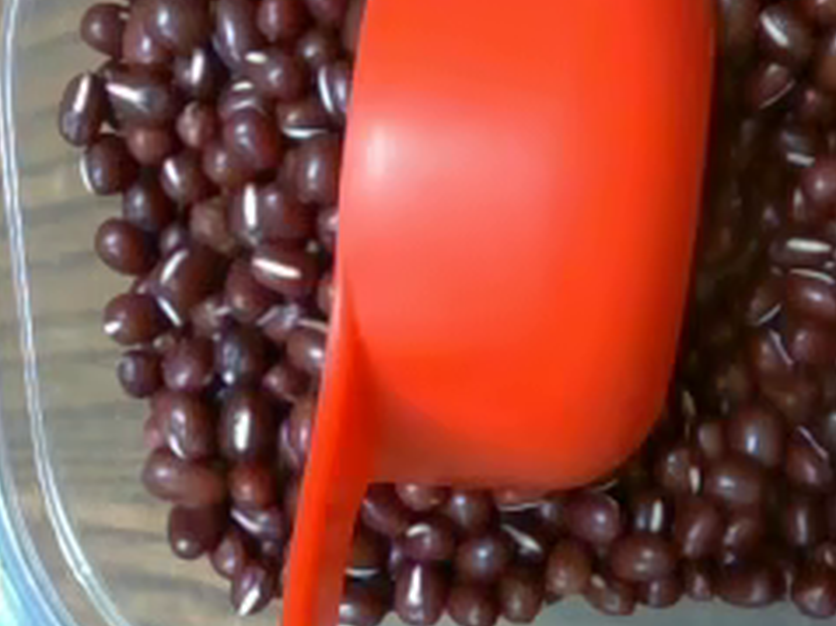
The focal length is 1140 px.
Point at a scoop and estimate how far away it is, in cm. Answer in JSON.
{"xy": [529, 110], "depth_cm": 9.4}
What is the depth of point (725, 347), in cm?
12.4
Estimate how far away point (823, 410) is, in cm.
12.1
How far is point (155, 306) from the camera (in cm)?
13.8
